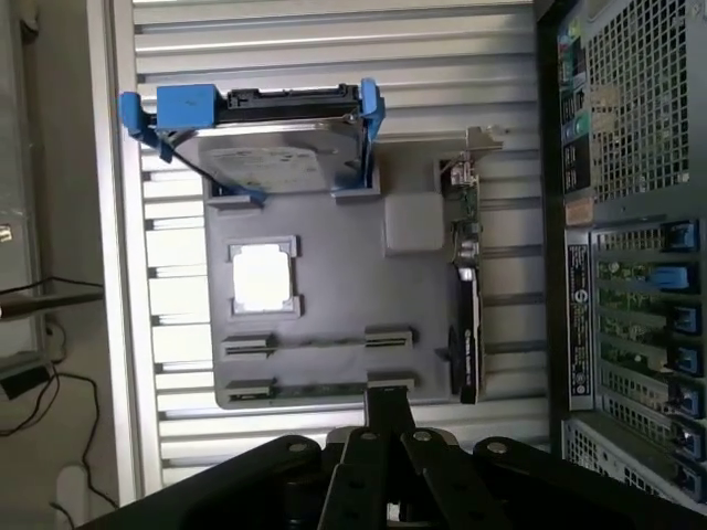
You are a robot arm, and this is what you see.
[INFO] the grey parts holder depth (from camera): 0.347 meters.
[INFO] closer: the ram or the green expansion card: The green expansion card.
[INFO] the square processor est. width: 0.048 meters.
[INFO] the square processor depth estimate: 0.334 meters.
